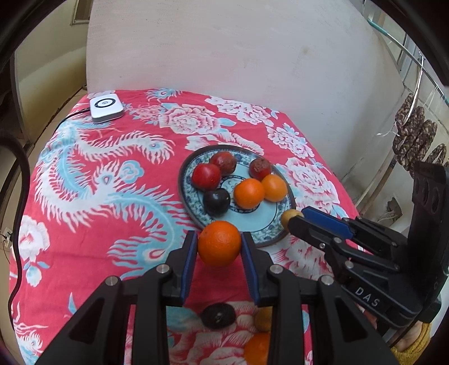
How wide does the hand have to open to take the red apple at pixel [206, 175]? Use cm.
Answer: about 2.9 centimeters
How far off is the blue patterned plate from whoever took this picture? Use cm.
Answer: about 19.0 centimeters
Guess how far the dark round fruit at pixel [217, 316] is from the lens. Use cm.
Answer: about 10.5 centimeters
